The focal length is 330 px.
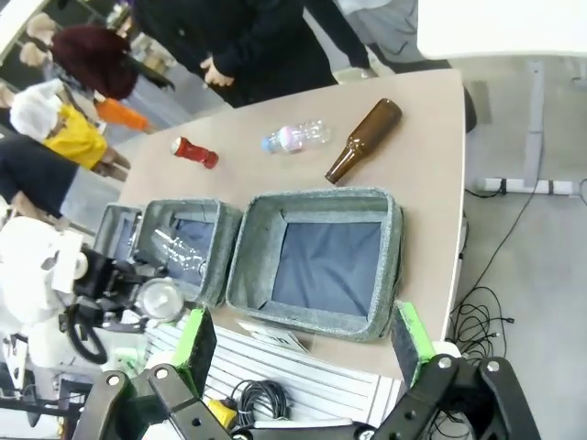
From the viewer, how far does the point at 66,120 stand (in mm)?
2043

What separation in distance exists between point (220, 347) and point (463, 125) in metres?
0.790

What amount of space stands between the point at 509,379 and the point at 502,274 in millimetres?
1322

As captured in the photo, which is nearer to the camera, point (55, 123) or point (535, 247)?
point (535, 247)

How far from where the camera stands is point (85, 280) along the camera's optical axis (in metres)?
0.394

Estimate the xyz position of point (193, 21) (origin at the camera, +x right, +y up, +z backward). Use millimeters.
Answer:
(-268, 550, -737)

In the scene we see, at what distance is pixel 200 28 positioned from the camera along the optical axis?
75.5 centimetres

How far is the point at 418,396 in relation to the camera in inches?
3.38

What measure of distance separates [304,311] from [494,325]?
94.6 cm

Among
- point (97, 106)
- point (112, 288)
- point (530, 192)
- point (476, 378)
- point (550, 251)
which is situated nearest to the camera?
point (476, 378)

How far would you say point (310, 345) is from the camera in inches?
22.02

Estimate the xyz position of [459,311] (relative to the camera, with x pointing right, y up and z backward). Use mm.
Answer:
(672, -336, -1219)

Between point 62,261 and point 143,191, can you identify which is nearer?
point 62,261

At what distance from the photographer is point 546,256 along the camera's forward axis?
1063mm

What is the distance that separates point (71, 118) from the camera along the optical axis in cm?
208.4

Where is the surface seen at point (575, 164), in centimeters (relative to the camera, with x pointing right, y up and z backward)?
(124.8, 28.6, -108.1)

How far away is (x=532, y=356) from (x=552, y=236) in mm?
484

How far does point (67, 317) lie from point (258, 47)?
0.756 metres

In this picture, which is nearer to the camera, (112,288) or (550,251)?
(112,288)

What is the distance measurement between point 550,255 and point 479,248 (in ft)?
1.051

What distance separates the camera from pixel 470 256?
4.137 ft

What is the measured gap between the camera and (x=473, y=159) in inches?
57.15

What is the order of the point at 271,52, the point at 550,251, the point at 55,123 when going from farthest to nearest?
the point at 55,123, the point at 550,251, the point at 271,52
